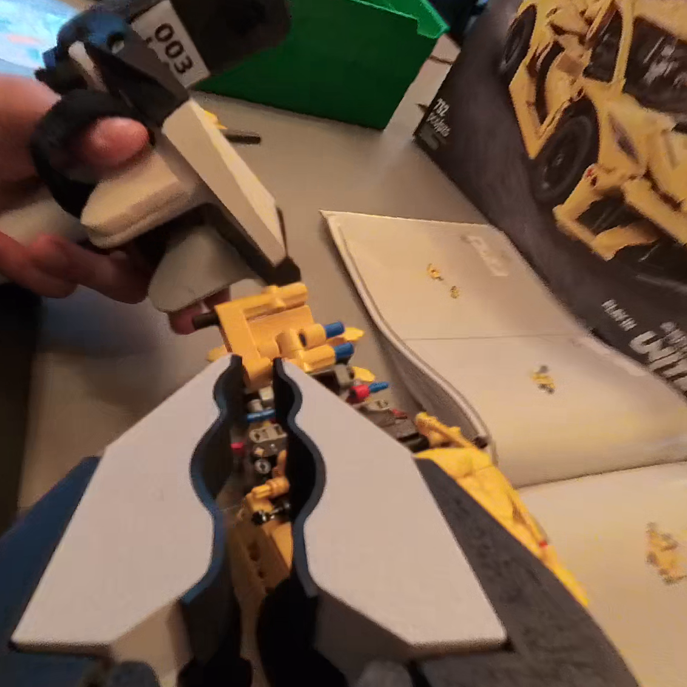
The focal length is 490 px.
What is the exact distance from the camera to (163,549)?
0.069m

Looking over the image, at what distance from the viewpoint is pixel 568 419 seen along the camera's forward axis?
12.37 inches

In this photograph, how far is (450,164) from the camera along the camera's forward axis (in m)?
0.564

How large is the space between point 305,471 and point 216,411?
0.95 inches

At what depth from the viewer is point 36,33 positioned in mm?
448

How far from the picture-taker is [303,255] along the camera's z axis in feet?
1.249

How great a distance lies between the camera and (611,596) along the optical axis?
0.245 metres

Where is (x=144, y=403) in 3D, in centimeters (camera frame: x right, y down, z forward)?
(-10.6, 3.3, 24.0)

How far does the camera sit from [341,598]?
65 millimetres

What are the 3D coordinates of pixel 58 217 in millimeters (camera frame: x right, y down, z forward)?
(-128, -54, 210)

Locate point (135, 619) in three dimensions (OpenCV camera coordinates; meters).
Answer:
(-0.028, 0.037, 0.057)

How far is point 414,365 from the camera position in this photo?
1.049 feet

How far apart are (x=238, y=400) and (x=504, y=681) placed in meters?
0.088

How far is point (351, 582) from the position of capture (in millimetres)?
68
